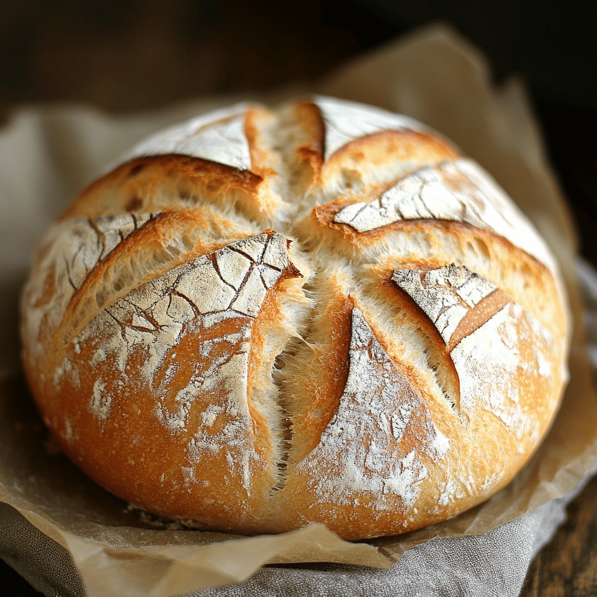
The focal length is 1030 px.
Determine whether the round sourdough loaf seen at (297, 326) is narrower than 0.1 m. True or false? False
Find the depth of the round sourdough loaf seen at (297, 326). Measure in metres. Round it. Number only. 0.42
